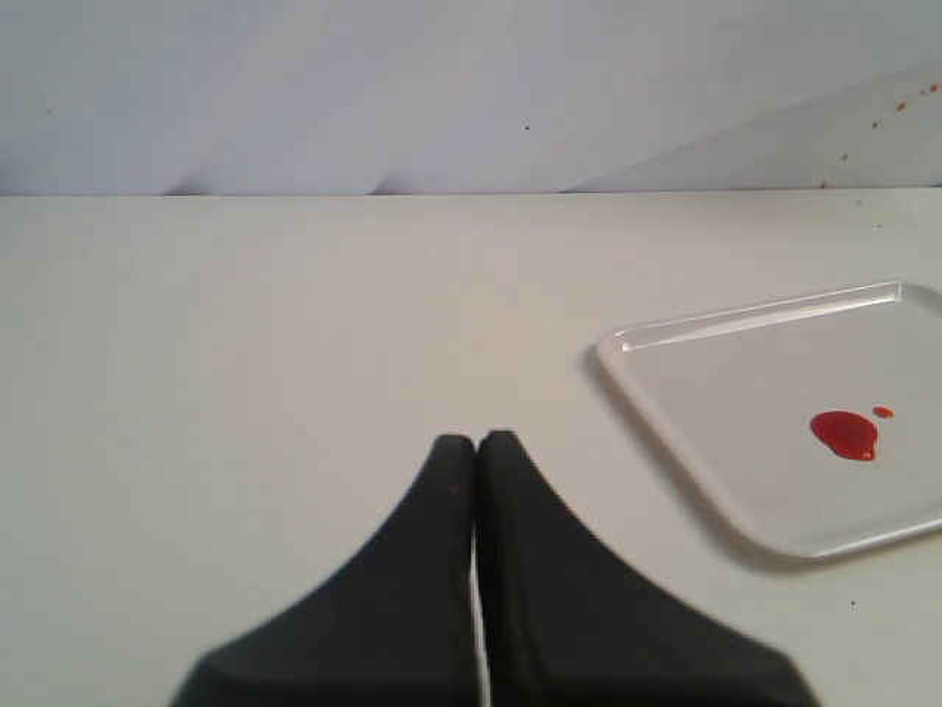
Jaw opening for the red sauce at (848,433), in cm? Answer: 3.0cm
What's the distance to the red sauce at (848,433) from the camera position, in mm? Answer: 384mm
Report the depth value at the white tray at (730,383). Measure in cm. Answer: 42.1cm
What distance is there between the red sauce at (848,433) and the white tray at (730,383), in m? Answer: 0.065m
